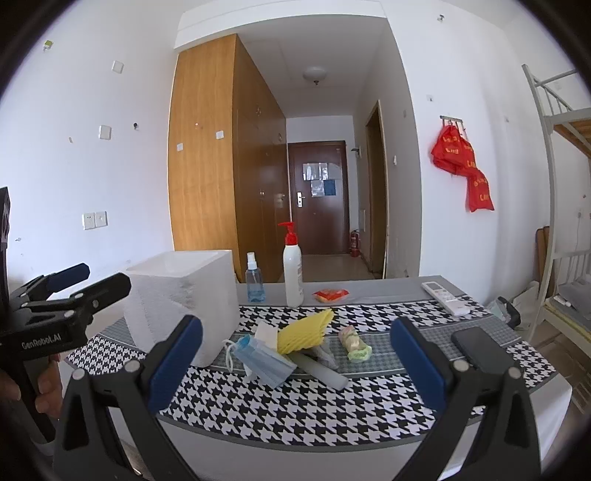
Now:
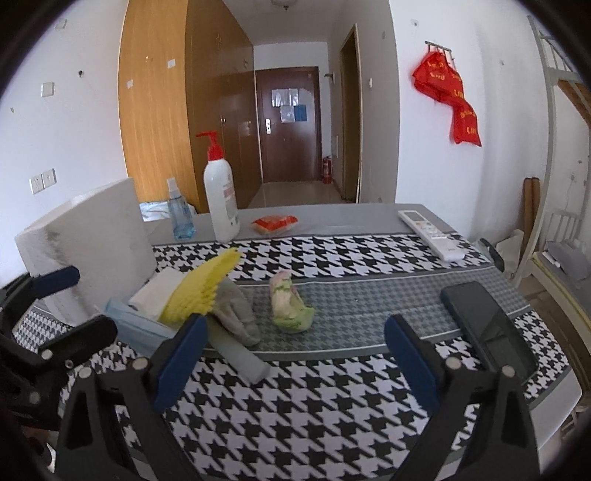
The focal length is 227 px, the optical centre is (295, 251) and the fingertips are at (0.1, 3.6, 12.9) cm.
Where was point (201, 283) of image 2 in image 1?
[315, 328]
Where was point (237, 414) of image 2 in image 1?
[330, 408]
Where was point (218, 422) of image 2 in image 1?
[318, 413]
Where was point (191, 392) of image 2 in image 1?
[295, 399]
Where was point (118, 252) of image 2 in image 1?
[222, 306]
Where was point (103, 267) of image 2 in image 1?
[213, 316]
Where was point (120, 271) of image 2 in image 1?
[222, 321]
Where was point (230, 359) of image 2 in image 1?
[320, 377]
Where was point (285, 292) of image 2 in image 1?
[355, 336]
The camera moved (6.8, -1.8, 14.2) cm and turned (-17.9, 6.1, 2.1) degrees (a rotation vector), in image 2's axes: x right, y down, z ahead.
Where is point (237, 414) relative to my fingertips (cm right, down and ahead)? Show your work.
Match in image 1: (330, 408)
Lens distortion: noticeable, but triangulation still works here
With the camera's turn undone = (330, 408) rotated by (17.9, -6.1, -2.1) degrees = (306, 318)
Shift in y = 318 - 414 = -96 px
Pixels from centre = 318 - 251 = 67 px
Depth = (focal length · move down - pixels from centre · move ahead) / shift = (227 · (-1.8) - 67 · 14.2) / (-96) = (-408.6 - 951.4) / (-96) = -1360 / (-96) = 14.2 cm
Right of the camera ≈ -4.6 cm
Down from the camera ≈ 12.9 cm
From the fingertips = (right, down, depth) - fingertips = (-4.6, 12.9, 14.2) - (0.1, 3.6, 12.9) = (-4.7, 9.3, 1.3) cm
Would closing now pinch that exact spot? no
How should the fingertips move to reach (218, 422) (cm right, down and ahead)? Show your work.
Match in image 1: (318, 413)
Lens distortion: noticeable, but triangulation still works here
With the camera's turn undone = (318, 413) rotated by (17.9, -6.1, -2.1) degrees = (296, 322)
Shift in y = 322 - 422 = -100 px
Pixels from centre = 322 - 251 = 71 px
Depth = (focal length · move down - pixels from centre · move ahead) / shift = (227 · (-1.8) - 71 · 14.2) / (-100) = (-408.6 - 1008.2) / (-100) = -1416.8 / (-100) = 14.2 cm
Right of the camera ≈ -6.5 cm
Down from the camera ≈ 14.3 cm
From the fingertips = (right, down, depth) - fingertips = (-6.5, 14.3, 14.2) - (0.1, 3.6, 12.9) = (-6.6, 10.7, 1.3) cm
Would closing now pinch that exact spot? no
